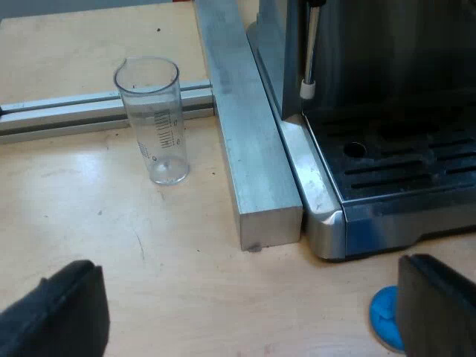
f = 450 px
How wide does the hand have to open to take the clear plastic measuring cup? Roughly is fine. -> ~4 centimeters
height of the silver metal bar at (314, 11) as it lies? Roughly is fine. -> ~16 centimeters
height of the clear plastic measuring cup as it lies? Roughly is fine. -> ~11 centimeters
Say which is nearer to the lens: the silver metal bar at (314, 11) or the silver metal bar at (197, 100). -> the silver metal bar at (314, 11)
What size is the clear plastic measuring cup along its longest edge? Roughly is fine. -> ~12 centimeters
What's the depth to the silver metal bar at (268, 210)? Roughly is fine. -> ~35 centimeters
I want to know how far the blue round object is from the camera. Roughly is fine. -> ~33 centimeters
